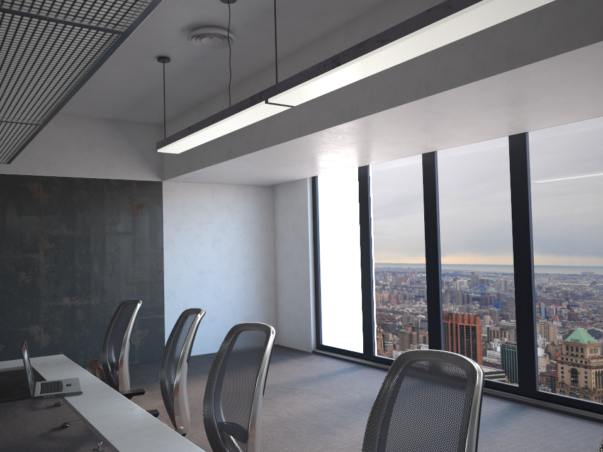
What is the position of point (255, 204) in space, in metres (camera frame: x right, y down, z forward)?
(-0.73, -0.34, 8.86)

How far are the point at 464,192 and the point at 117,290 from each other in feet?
15.4

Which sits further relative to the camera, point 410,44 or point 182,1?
point 182,1

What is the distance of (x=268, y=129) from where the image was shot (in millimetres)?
5571

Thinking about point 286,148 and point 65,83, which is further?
point 286,148

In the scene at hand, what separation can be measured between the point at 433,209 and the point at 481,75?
300 cm

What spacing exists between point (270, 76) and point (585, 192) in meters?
3.10

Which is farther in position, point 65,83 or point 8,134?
point 8,134

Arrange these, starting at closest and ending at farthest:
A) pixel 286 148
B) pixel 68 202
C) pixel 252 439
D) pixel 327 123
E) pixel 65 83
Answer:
pixel 252 439
pixel 65 83
pixel 327 123
pixel 286 148
pixel 68 202

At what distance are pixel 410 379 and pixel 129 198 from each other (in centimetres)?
652

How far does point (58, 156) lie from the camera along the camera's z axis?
724 centimetres

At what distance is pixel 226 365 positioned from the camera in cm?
270

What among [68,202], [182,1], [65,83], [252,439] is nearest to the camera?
[252,439]

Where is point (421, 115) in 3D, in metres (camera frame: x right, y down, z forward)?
(0.94, -0.86, 4.37)

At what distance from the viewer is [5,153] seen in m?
4.31

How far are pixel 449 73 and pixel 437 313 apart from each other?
3.33m

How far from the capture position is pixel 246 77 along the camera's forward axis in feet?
19.4

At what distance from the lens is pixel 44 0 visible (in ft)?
5.67

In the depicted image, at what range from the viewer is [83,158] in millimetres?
7410

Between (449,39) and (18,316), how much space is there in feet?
20.8

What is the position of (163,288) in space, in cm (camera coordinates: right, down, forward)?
(-197, 89, 794)

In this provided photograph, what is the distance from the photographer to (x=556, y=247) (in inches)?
202

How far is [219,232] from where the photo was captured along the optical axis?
334 inches
